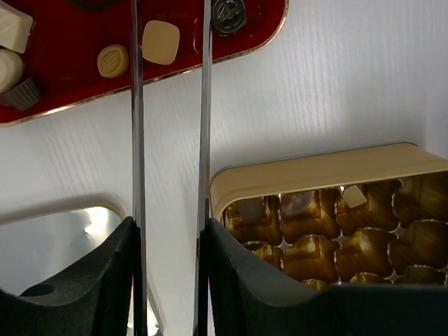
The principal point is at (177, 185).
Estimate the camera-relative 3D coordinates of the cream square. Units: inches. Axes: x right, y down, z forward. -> (-0.5, -3.9, 9.2)
